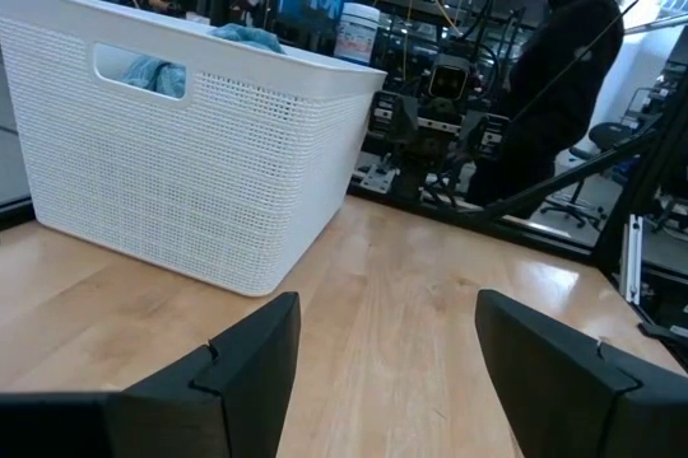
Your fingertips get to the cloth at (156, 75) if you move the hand 19.0 centimeters to the left, 6.3 centimeters up and 31.2 centimeters forward.
